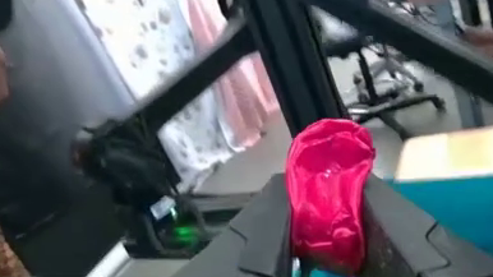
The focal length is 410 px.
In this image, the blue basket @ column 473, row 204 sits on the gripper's right.
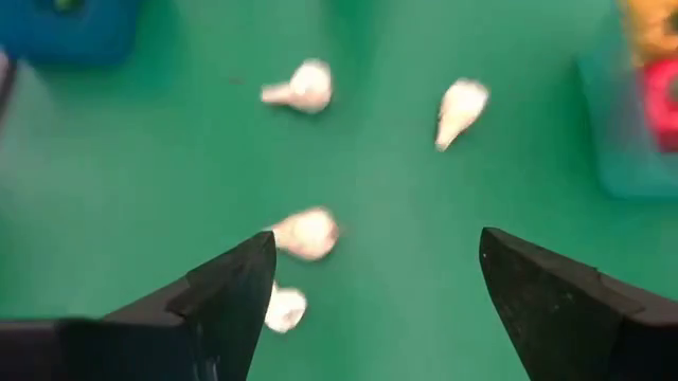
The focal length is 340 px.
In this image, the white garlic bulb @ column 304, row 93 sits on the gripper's left.
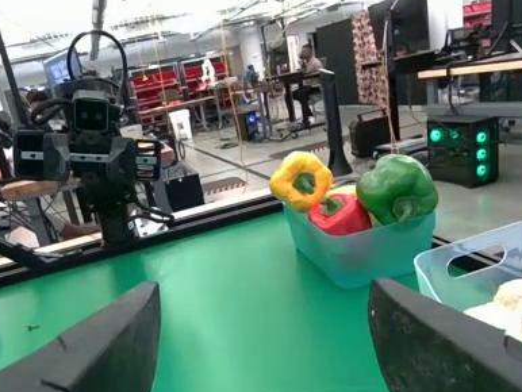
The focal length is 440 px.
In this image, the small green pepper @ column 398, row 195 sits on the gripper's right.
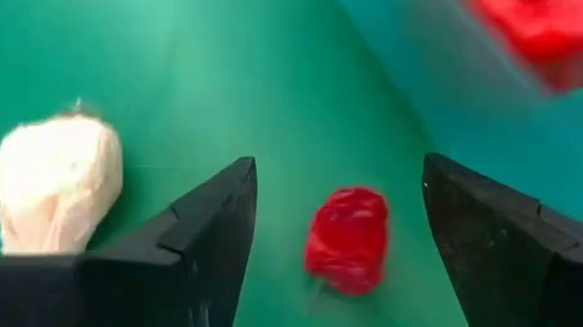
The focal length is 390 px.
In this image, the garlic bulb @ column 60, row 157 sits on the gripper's left.
